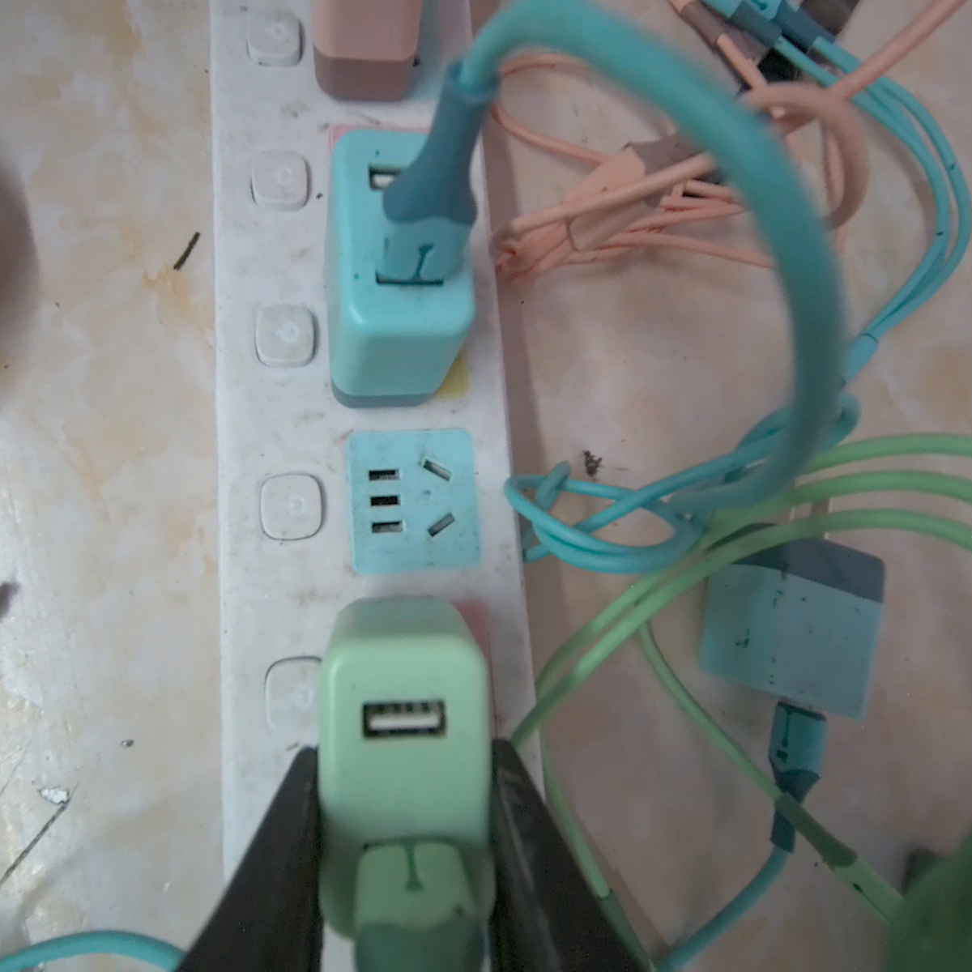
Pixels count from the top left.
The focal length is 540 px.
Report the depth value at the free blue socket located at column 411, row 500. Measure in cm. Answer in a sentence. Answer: From the viewpoint of this photo, the free blue socket located at column 411, row 500 is 14.1 cm away.
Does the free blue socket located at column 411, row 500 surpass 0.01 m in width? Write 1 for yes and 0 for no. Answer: 1
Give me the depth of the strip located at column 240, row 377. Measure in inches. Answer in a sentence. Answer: The strip located at column 240, row 377 has a depth from the camera of 5.5 in.
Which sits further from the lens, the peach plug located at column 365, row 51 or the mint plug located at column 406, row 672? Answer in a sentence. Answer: Of the mint plug located at column 406, row 672 and the peach plug located at column 365, row 51, the one with the larger depth is the peach plug.
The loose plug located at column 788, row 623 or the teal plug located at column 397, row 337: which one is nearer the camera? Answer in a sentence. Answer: Between the loose plug located at column 788, row 623 and the teal plug located at column 397, row 337, the one that comes first in depth is the teal plug.
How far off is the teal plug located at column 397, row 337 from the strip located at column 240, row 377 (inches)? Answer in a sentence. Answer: Going straight from the strip located at column 240, row 377 to the teal plug located at column 397, row 337 covers 2.2 in.
